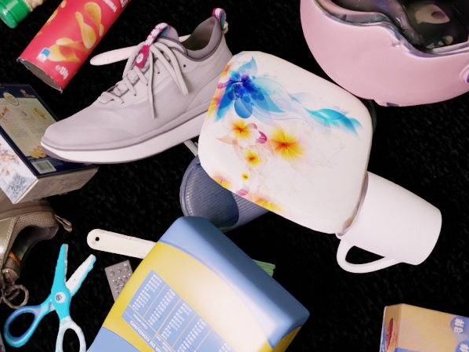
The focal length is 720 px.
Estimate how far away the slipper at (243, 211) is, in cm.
81.2
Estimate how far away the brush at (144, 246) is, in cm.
82.5
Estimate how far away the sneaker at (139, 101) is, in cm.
79.9
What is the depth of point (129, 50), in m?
0.904
